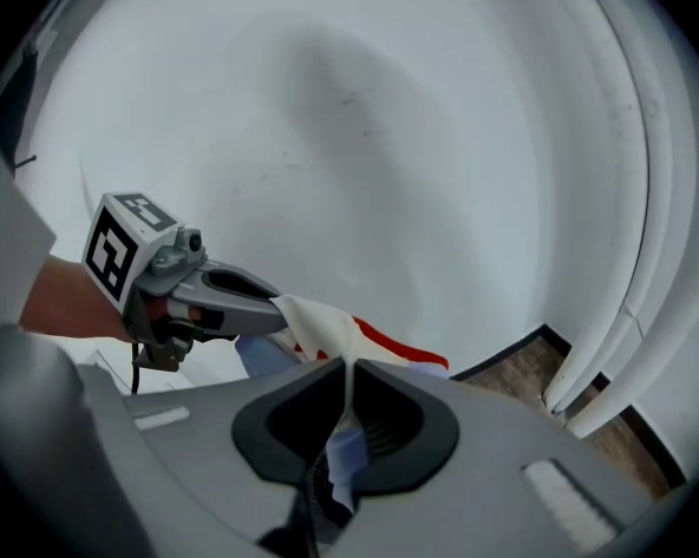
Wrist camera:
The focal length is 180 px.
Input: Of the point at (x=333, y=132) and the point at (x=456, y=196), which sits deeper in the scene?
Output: point at (x=456, y=196)
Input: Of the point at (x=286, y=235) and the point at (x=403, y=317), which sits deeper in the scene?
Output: point at (x=403, y=317)
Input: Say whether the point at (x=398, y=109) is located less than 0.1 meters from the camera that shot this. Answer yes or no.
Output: No.
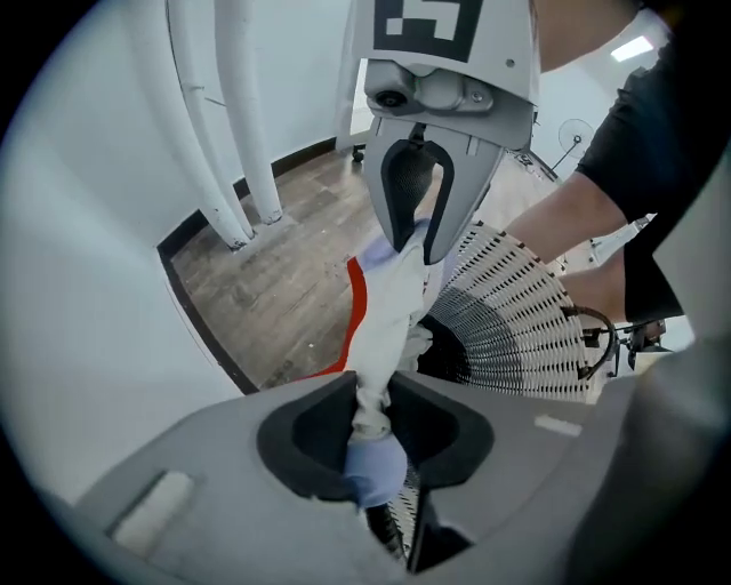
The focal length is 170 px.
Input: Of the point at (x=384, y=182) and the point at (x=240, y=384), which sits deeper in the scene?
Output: point at (x=240, y=384)
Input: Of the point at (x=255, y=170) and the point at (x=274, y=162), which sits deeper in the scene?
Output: point at (x=274, y=162)
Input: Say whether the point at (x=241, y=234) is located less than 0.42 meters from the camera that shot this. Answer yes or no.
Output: No.
